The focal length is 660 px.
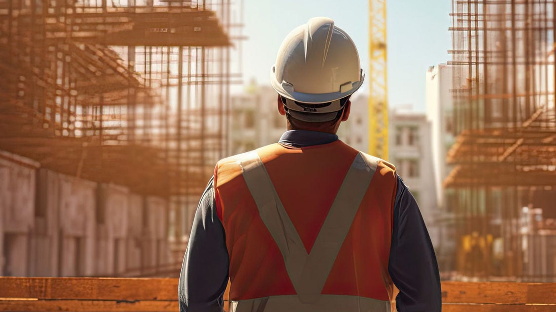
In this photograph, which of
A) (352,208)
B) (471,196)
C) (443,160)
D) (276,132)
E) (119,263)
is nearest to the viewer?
(352,208)

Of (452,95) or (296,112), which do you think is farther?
(452,95)

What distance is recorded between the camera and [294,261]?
171 cm

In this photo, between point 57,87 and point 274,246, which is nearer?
point 274,246

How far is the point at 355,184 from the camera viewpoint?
172cm

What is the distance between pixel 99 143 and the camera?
14.2 metres

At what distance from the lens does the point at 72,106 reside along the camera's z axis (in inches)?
592

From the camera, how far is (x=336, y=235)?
67.2 inches

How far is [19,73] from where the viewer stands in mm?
12245

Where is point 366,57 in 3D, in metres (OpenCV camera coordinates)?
(2.68, -2.94, 19.77)

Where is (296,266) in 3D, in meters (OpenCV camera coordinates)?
(0.05, 0.28, 1.71)

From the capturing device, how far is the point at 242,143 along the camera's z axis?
40392 millimetres

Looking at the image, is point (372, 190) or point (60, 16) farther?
point (60, 16)

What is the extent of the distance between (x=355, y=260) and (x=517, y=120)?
13430mm

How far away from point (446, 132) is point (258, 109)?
11494mm

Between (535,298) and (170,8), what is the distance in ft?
33.1

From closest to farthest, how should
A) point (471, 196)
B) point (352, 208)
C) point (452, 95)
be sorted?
point (352, 208) → point (452, 95) → point (471, 196)

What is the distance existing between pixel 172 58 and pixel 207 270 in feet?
42.0

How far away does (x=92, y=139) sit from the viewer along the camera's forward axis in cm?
1422

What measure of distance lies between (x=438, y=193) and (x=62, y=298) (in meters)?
34.3

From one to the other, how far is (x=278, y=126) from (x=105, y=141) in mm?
27761

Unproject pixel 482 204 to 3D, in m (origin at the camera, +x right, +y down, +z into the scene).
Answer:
(10.21, 2.41, 32.79)

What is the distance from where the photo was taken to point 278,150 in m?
1.75
